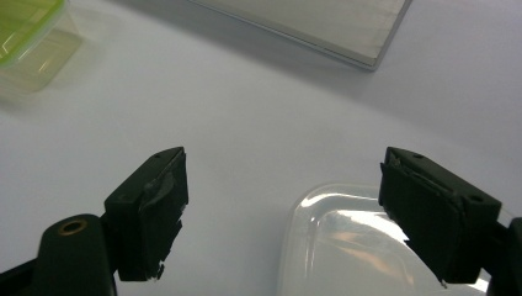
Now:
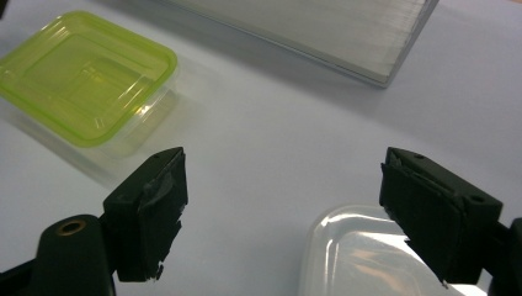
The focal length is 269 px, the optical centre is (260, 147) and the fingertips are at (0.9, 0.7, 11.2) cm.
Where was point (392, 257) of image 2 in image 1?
[375, 237]
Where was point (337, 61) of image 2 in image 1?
[326, 44]
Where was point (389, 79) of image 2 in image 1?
[377, 62]
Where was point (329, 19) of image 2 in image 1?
[317, 2]
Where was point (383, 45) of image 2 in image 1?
[371, 27]
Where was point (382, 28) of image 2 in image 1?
[370, 11]
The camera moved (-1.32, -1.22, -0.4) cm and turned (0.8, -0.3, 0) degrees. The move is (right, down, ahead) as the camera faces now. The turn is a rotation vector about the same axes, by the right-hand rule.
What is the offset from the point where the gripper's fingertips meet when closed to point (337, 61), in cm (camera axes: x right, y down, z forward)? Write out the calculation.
In image 1: (326, 44)
Lens distortion: small
With the camera's turn undone = (326, 44) rotated by (-0.8, 0.3, 0) degrees = (327, 48)
Disparity in y = 48 - 61 = -13 px
Pixels from centre = 48 - 147 = -99 px
Depth = (focal length * move down - pixels from centre * move ahead) / disparity = (269 * (-1.22) - (-99) * (-0.4)) / (-13) = (-328.18 - 39.6) / (-13) = -367.78 / (-13) = 28.3 cm
Right of the camera ≈ 8.2 cm
Down from the camera ≈ -9.2 cm
From the fingertips = (right, down, depth) - fingertips = (8.2, -9.2, 28.3) - (0.9, 0.7, 11.2) = (7.3, -9.9, 17.1) cm
Would closing now pinch that exact spot? no
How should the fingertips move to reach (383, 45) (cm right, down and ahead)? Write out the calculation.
In image 1: (371, 27)
Lens distortion: small
With the camera's turn undone = (371, 27) rotated by (-0.8, 0.3, 0) degrees = (372, 31)
Disparity in y = 31 - 45 = -14 px
Pixels from centre = 31 - 147 = -116 px
Depth = (focal length * move down - pixels from centre * move ahead) / disparity = (269 * (-1.22) - (-116) * (-0.4)) / (-14) = (-328.18 - 46.4) / (-14) = -374.58 / (-14) = 26.8 cm
Right of the camera ≈ 12.3 cm
Down from the camera ≈ -10.3 cm
From the fingertips = (right, down, depth) - fingertips = (12.3, -10.3, 26.8) - (0.9, 0.7, 11.2) = (11.4, -11.0, 15.6) cm
Would closing now pinch that exact spot? no
